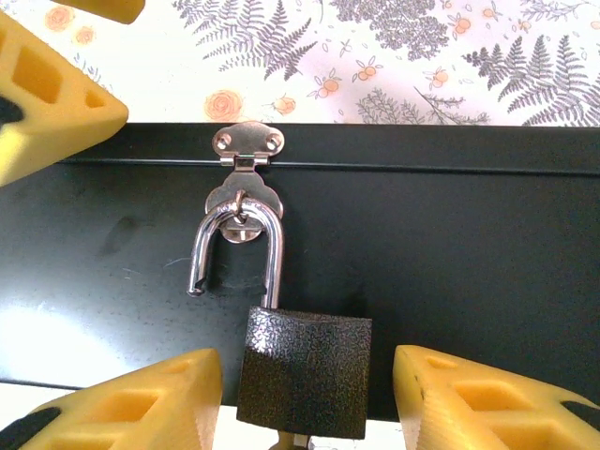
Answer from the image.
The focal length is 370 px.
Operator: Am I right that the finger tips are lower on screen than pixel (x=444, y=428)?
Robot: no
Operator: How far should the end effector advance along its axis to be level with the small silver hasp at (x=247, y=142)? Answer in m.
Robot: 0.044 metres
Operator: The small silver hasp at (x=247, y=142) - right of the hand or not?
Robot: no
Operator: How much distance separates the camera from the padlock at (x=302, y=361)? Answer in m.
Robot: 0.080 metres
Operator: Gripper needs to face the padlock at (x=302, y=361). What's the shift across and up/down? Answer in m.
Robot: left 0.001 metres and up 0.011 metres
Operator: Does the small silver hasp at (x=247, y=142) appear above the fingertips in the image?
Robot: yes
